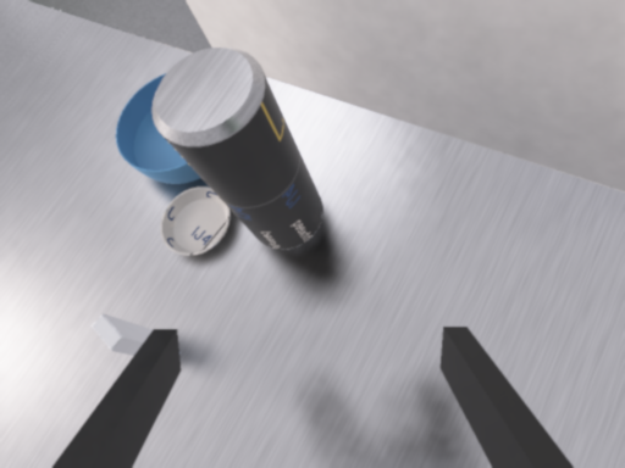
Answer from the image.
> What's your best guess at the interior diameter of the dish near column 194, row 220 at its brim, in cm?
5 cm
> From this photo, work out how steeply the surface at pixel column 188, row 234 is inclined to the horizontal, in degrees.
0 deg
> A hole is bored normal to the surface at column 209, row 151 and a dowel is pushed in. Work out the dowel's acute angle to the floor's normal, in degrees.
90 deg
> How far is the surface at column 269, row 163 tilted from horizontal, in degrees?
90 deg
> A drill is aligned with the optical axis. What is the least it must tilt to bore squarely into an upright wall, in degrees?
64 deg
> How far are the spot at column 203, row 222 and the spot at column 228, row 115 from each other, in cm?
15 cm
